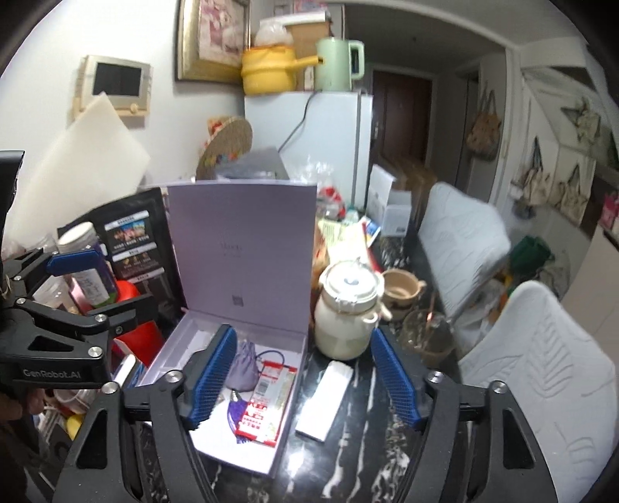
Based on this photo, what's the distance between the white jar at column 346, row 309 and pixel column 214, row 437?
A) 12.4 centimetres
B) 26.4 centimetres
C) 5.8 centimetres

B) 26.4 centimetres

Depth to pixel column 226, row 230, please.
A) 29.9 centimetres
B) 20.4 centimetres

A) 29.9 centimetres

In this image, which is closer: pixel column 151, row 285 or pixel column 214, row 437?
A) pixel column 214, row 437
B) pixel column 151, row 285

A) pixel column 214, row 437

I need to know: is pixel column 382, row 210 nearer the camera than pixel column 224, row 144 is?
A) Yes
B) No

B) No

